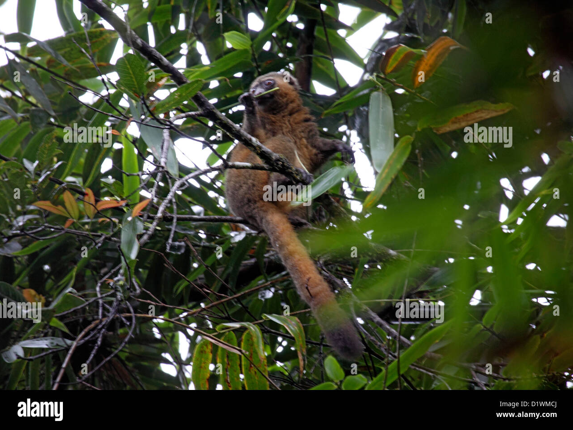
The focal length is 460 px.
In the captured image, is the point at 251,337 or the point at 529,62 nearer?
the point at 529,62

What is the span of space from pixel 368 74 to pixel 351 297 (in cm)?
168

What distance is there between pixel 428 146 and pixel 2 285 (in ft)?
9.14

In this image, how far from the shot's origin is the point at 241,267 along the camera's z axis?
4008 millimetres

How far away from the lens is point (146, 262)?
12.4 ft

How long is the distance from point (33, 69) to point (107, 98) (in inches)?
95.4

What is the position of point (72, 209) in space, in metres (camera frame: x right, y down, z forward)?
(-1.18, -0.03, 2.54)

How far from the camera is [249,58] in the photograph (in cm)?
352

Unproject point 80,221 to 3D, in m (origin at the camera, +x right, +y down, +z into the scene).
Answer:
(-1.59, 0.05, 3.57)

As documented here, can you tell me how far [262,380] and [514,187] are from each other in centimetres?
138

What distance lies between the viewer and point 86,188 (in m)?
2.79

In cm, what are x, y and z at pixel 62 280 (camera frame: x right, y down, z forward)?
(-178, 52, 368)

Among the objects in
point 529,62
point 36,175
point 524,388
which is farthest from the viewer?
point 36,175

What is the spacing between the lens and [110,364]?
380cm

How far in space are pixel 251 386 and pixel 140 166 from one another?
1.75 meters

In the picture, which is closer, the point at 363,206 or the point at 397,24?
the point at 363,206

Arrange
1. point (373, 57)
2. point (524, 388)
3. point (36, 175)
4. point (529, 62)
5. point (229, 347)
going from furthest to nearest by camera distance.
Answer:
point (373, 57) > point (36, 175) > point (229, 347) > point (524, 388) > point (529, 62)

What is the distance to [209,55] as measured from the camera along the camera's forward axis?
171 inches

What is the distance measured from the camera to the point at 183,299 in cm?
403

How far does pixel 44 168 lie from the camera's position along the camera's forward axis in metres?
2.63

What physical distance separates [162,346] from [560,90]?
387 centimetres

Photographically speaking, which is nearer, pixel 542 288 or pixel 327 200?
pixel 542 288

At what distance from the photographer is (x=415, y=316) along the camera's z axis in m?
2.56
